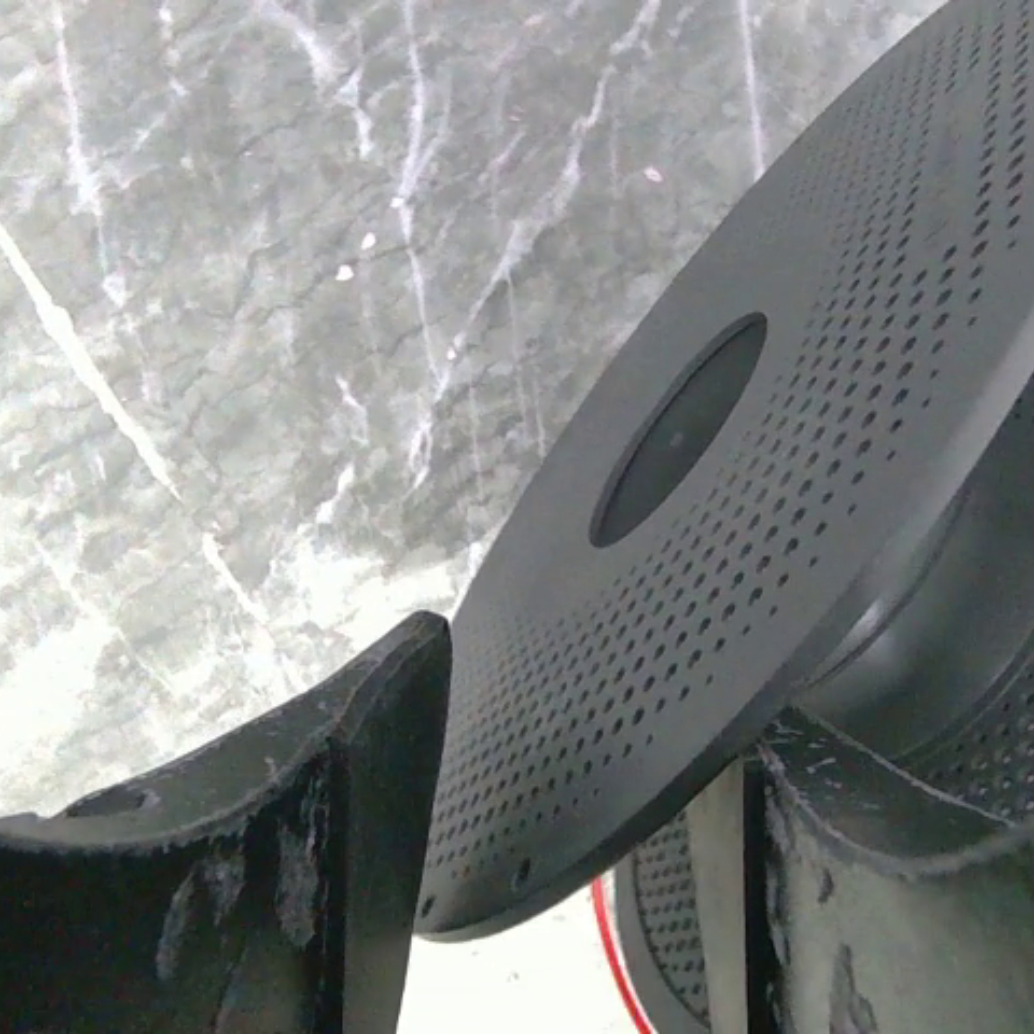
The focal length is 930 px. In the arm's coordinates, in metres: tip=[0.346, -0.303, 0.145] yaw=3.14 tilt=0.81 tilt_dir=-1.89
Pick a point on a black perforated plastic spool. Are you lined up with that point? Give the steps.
Black perforated plastic spool: pixel (849, 322)
Where the gripper would land, going straight down: (560, 631)
Gap right in the image ≈ 0.033 m
Gap up in the image ≈ 0.048 m
Image right, in the arm's axes = (cos(yaw), sin(yaw)) = (cos(3.14), sin(3.14)) = (-1.000, 0.002)
Image up, in the arm's axes = (-sin(yaw), cos(yaw)) = (-0.002, -1.000)
Move = gap right × image right + gap up × image up = 0.033 × (-1.000, 0.002) + 0.048 × (-0.002, -1.000) = (-0.033, -0.048) m
Target = tip + move = (0.346, -0.303) + (-0.033, -0.048) = (0.313, -0.351) m
Length of the move = √((-0.033)² + (-0.048)²) = 0.058 m
Lined up (within 0.02 m)? 0.058 ≥ 0.02, so no
